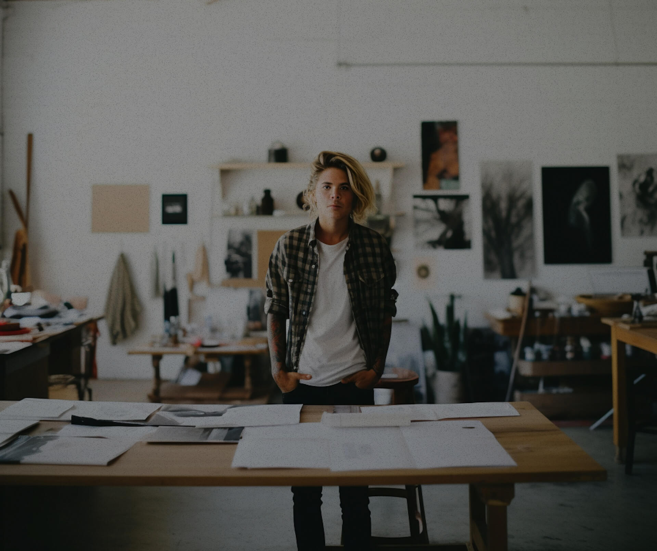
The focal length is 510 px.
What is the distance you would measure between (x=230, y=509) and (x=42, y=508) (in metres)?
0.98

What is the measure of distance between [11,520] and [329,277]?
2071mm

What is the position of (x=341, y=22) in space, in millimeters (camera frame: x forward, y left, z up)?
(4812, -124, 2391)

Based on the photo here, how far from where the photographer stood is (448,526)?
243 centimetres

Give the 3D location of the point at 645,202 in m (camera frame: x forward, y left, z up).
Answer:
(4.78, -2.98, 0.68)

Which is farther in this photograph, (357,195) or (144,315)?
(144,315)

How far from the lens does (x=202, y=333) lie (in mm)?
4688

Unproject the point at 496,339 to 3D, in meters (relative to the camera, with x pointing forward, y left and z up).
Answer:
(4.71, -1.55, -0.59)

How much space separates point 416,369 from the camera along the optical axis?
4363mm

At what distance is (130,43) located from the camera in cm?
491

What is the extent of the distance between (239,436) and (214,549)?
1.12m

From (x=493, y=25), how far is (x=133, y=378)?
189 inches

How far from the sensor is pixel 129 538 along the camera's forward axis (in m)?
2.33

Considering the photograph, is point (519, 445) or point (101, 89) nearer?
point (519, 445)

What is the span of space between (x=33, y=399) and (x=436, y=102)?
13.7 ft

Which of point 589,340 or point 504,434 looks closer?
point 504,434

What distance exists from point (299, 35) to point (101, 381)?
150 inches

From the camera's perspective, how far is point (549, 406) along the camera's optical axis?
13.3ft

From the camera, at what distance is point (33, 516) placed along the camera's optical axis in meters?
2.56

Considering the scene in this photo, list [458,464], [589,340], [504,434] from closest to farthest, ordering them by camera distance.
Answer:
[458,464]
[504,434]
[589,340]

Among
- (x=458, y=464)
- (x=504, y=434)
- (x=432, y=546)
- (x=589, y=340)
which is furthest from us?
(x=589, y=340)

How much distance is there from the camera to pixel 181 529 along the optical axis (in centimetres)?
241

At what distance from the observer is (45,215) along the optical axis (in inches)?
195
